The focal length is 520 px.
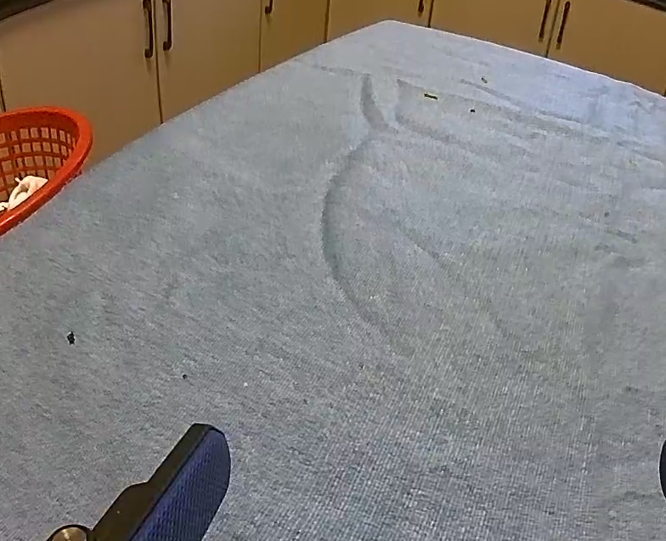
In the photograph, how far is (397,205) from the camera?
0.281m

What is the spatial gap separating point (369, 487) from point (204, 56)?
1.220m

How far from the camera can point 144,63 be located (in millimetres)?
1011

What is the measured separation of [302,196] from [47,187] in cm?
15.6

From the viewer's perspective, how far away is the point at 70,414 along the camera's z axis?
170mm

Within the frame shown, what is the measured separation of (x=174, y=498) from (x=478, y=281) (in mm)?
183

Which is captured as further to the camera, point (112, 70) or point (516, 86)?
point (112, 70)

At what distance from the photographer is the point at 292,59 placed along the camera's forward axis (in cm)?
46.5

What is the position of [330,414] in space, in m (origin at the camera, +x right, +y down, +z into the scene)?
(-0.002, 0.050, 0.177)

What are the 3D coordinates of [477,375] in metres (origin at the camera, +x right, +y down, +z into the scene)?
(0.055, 0.041, 0.192)

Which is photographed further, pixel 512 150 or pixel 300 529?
pixel 512 150

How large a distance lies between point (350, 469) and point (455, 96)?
34.8 cm

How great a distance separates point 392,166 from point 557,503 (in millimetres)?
221

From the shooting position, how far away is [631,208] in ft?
0.971

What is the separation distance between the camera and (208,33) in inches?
45.34

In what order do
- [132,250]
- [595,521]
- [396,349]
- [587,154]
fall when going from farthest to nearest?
[587,154]
[132,250]
[396,349]
[595,521]

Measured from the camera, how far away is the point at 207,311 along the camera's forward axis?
0.214 meters

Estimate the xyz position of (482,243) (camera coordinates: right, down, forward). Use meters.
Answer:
(0.076, -0.014, 0.259)

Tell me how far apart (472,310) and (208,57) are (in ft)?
3.838

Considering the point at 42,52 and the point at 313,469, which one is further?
the point at 42,52

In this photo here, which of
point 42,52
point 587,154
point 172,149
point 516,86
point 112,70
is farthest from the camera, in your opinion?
point 112,70

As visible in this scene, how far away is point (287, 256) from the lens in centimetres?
24.5

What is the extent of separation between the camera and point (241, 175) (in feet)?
0.983
